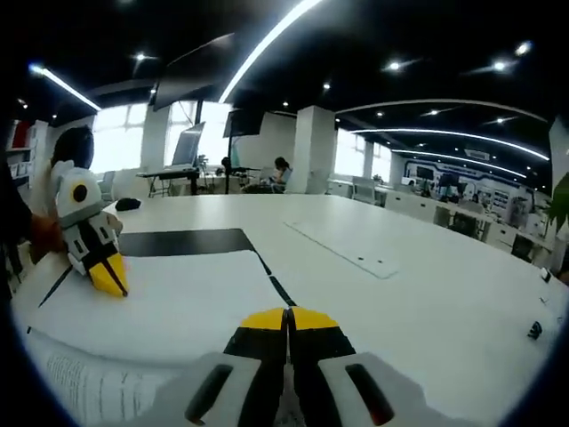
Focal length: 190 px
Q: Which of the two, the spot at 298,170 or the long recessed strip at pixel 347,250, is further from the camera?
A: The spot at 298,170 sits farther back.
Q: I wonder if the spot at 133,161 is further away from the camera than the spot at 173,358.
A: yes
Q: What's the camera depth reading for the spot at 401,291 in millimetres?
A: About 198 mm.
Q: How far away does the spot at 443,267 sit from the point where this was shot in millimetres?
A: Roughly 257 mm.
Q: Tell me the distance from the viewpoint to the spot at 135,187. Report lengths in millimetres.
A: Its depth is about 3270 mm.
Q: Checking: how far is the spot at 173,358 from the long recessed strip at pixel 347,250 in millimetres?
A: It's about 303 mm.
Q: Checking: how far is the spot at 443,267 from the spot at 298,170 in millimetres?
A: Around 4480 mm.
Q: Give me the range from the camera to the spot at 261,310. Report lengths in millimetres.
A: Somewhere near 159 mm.
